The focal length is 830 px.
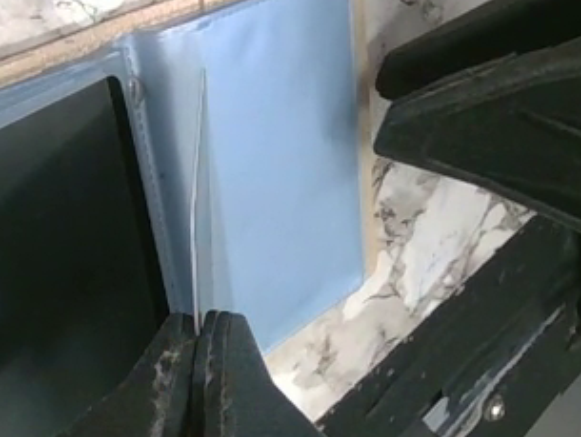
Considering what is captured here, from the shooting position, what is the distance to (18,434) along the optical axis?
0.538 feet

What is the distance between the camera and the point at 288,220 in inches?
8.57

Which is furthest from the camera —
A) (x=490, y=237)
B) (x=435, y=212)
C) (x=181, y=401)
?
(x=490, y=237)

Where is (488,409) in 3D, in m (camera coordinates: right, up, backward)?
(0.087, -0.084, -0.366)

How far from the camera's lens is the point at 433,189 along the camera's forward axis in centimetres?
28.8

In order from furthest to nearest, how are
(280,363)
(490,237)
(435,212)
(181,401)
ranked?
(490,237), (435,212), (280,363), (181,401)

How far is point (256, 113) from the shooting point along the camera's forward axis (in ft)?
0.651

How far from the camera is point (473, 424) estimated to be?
1.180 feet

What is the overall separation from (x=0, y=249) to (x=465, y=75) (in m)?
0.116

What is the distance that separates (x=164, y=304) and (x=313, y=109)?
6.4 cm

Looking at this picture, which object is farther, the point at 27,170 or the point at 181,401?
the point at 27,170

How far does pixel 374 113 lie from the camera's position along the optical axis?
24.4cm

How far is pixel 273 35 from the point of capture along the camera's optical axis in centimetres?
19.7

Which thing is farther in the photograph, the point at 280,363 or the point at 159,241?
the point at 280,363

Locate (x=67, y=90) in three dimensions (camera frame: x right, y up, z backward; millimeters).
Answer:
(-42, 24, -154)

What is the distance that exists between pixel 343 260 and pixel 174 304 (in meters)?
0.066

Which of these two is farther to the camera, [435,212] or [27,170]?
[435,212]

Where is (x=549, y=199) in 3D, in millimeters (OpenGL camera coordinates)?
(65, 5, -213)

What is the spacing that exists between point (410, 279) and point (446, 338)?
0.157 feet

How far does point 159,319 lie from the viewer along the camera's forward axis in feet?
0.612

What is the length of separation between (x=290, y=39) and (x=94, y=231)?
7.1cm

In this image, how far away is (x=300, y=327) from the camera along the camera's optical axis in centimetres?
23.5

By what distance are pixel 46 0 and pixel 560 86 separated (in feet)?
0.383
